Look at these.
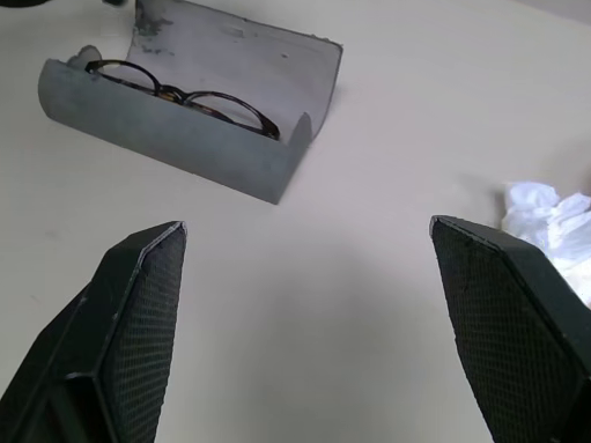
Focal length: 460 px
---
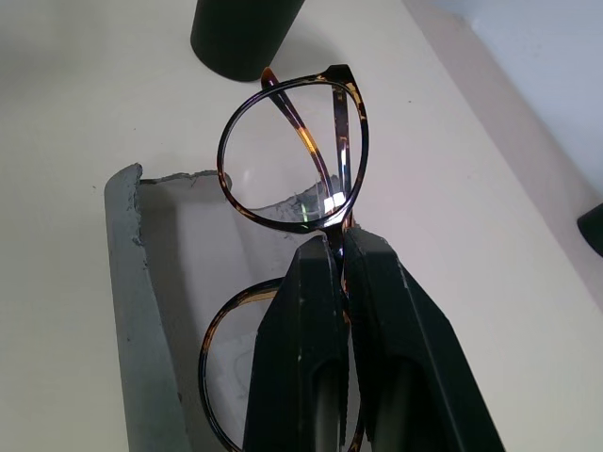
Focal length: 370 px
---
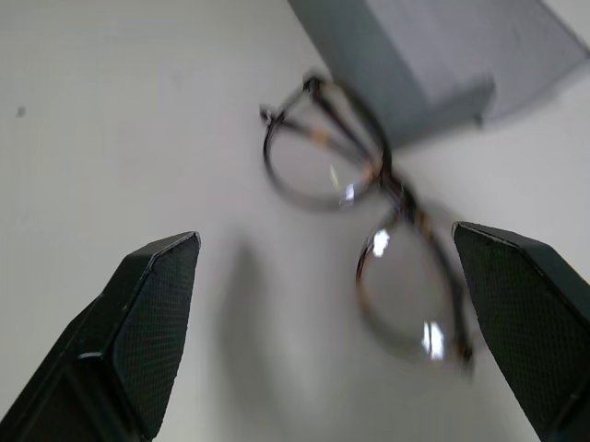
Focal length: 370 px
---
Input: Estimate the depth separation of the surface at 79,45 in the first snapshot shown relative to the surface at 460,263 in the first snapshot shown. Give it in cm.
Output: by 23.2 cm
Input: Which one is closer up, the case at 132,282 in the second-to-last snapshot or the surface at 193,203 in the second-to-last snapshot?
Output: the case at 132,282 in the second-to-last snapshot
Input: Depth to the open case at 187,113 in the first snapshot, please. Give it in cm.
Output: It's about 24.1 cm away.
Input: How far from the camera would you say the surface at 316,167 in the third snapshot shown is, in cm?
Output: Estimated at 16.3 cm.
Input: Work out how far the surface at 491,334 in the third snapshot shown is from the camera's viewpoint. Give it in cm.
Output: I'd estimate 8.2 cm.
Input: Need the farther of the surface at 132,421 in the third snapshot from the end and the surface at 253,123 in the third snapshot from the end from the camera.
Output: The surface at 253,123 in the third snapshot from the end.
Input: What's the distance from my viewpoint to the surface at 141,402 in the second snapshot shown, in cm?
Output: Somewhere near 11.3 cm.
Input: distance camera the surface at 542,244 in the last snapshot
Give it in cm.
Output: Roughly 7.4 cm from the viewpoint.
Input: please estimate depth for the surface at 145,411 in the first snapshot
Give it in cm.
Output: About 7.1 cm.
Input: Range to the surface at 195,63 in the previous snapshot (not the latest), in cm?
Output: Around 26.4 cm.
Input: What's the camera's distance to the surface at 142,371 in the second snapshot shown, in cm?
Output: That's 11.8 cm.
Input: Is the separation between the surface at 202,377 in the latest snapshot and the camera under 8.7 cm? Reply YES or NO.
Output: NO
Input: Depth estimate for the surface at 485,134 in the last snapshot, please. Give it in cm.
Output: I'd estimate 18.8 cm.
